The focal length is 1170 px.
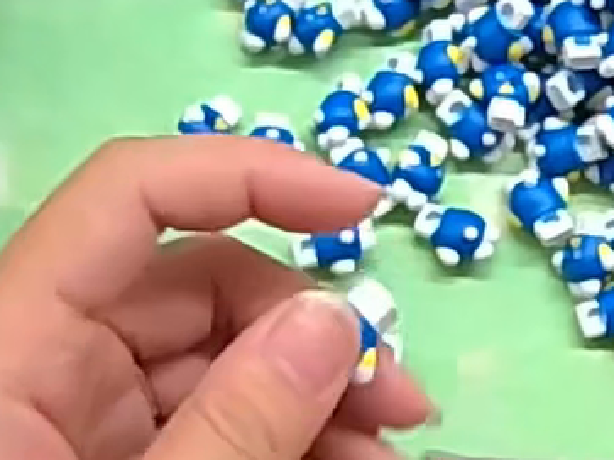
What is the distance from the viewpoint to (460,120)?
0.316m

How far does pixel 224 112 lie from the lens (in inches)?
12.57

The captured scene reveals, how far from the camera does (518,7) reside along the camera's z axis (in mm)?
307

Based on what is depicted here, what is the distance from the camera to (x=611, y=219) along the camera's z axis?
12.26 inches

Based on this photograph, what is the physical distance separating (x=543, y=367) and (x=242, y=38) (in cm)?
12.4

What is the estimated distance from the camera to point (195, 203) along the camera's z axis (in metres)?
0.185

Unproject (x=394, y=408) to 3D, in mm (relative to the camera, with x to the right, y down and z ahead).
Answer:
(16, 32, 209)

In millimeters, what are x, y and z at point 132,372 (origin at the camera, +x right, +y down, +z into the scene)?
(-31, 25, 207)

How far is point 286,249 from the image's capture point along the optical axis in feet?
1.019

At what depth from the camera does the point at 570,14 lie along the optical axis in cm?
30.7

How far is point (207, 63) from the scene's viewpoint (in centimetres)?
33.0

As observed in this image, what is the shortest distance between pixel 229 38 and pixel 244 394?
0.560 ft

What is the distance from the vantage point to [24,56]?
333 mm

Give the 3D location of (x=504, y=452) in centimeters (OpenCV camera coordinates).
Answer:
(5.1, 5.7, 30.2)

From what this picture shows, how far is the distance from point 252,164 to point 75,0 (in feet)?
0.549

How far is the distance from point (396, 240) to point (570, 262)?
0.046 meters

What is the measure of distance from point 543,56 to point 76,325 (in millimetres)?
178
